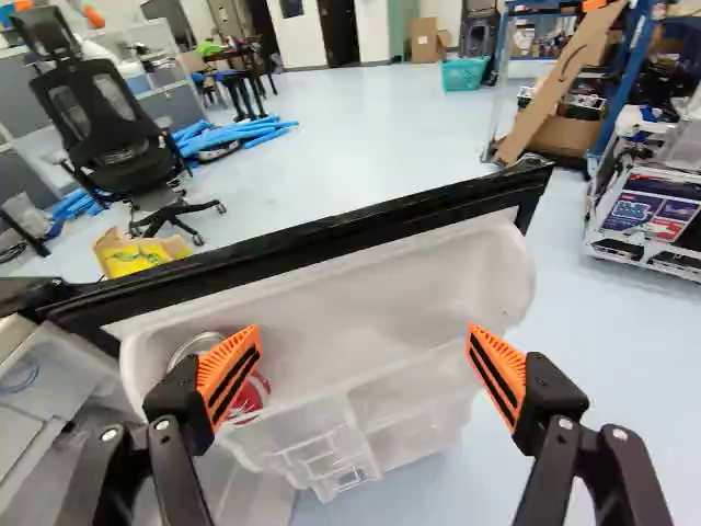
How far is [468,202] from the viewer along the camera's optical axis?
24.3 cm

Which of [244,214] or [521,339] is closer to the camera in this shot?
[521,339]

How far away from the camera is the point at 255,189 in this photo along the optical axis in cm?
215.3

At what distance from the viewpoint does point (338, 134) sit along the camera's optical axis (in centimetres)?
285.0

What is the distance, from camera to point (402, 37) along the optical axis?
5.461 metres

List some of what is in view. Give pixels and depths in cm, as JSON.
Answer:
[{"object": "can", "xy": [255, 397], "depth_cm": 27.1}, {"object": "bin", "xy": [363, 287], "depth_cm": 27.5}]

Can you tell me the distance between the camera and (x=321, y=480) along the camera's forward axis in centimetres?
54.7

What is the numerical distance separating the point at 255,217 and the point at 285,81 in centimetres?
540.7

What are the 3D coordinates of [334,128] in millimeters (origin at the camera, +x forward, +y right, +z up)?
(3001, -309, 1649)

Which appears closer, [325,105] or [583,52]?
[583,52]

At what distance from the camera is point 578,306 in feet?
3.433

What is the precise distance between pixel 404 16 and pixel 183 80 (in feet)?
16.109

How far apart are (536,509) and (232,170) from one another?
2.911m

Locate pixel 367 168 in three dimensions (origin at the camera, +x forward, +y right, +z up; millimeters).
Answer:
(2169, 49, 864)

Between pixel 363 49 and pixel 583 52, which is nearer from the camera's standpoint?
pixel 583 52

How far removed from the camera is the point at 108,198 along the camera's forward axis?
4.717 ft

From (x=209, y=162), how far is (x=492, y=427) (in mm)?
3178

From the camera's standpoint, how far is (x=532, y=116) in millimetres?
1619
